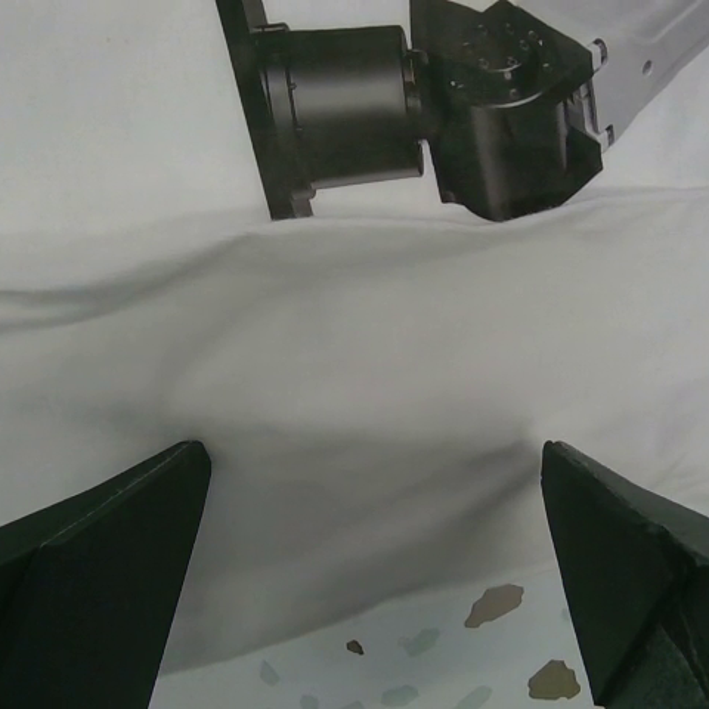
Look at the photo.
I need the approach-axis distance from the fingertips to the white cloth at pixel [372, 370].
2.4 centimeters
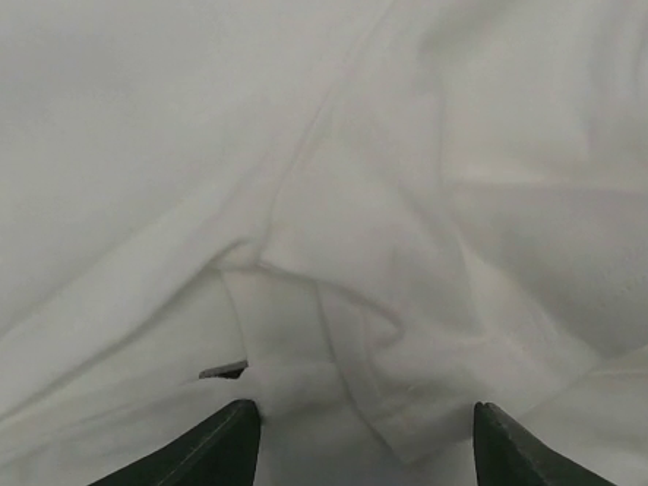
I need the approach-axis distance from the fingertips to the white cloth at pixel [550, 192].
5.8 centimeters
